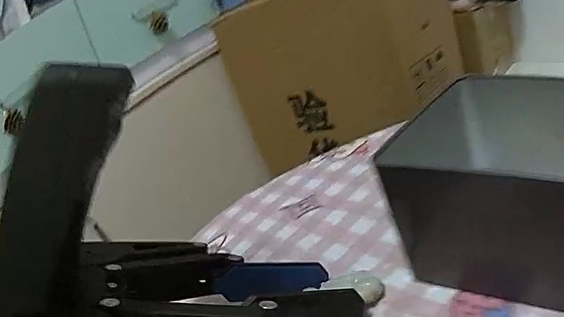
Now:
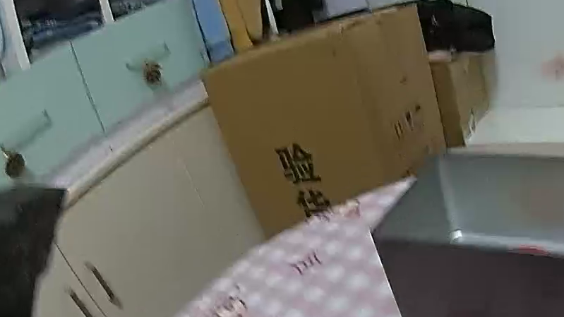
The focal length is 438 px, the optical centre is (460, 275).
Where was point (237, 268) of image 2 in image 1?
[227, 213]
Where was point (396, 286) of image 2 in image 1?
[404, 230]
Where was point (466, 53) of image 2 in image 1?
[491, 2]
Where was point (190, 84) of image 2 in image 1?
[199, 32]
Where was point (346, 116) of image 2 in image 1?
[362, 61]
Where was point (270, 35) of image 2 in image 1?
out of view
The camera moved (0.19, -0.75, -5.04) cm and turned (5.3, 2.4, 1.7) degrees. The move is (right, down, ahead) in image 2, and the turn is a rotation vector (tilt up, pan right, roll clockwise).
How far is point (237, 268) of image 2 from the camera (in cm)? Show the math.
Same point in image 1: (227, 213)
Lens distortion: too large to triangulate
Estimated depth: about 34.0 cm
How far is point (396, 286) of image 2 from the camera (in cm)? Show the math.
Same point in image 1: (404, 230)
Lens distortion: small
Corrected for the turn = (404, 230) rotated by (-5.3, -2.4, -1.7) degrees = (385, 272)
Shift in y = 272 - 286 = -14 px
Pixels from centre = 272 - 275 = -3 px
Depth = (focal length * move down - pixels from centre * move ahead) / shift = (438 * (-0.75) - (-3) * (-5.04)) / (-14) = (-328.5 - 15.12) / (-14) = -343.62 / (-14) = 24.5 cm
